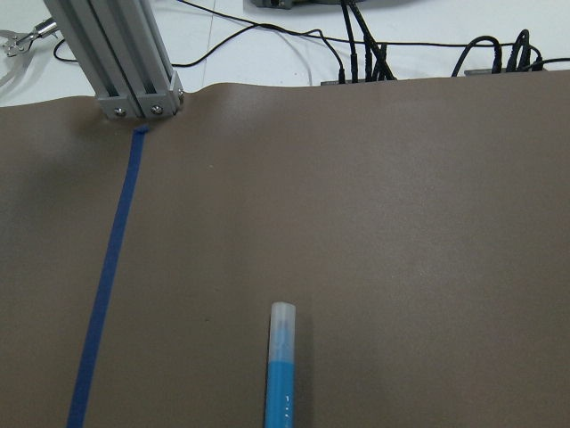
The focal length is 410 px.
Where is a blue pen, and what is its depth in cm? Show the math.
Pixel: (281, 330)
Edge pixels: (268, 364), (294, 366)
Size in the image = √((294 - 268)² + (366 - 364)²) = 26 px
Real size ≈ 1.5 cm
Distance = focal length · real size / size in the image = 410 · 1.5 / 26 = 23.7 cm
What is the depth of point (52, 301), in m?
0.282
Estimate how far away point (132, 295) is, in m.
0.280
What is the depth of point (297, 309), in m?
0.265
